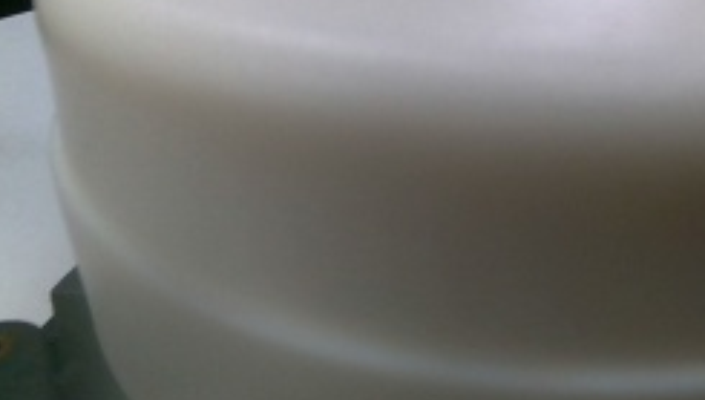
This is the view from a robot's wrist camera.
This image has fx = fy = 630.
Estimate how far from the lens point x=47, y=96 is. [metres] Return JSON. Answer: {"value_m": 0.330}
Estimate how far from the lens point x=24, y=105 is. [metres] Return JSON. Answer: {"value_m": 0.324}
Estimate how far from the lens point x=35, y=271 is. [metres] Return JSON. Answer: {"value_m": 0.221}
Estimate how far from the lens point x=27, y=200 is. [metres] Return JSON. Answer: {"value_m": 0.256}
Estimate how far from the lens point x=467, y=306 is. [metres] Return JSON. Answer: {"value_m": 0.055}
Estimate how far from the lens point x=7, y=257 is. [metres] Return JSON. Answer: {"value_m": 0.228}
